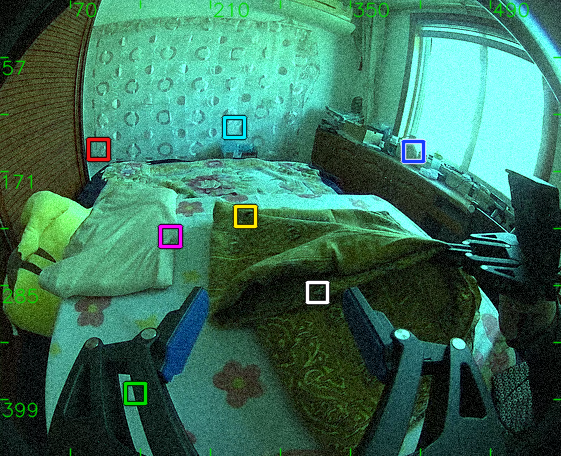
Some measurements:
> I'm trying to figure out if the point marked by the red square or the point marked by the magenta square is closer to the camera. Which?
The point marked by the magenta square
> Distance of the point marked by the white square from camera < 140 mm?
No
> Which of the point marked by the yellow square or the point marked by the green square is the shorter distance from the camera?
The point marked by the green square
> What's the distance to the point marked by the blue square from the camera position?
1373 mm
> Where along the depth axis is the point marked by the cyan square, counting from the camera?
1841 mm
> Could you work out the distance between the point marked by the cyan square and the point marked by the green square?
2120 mm
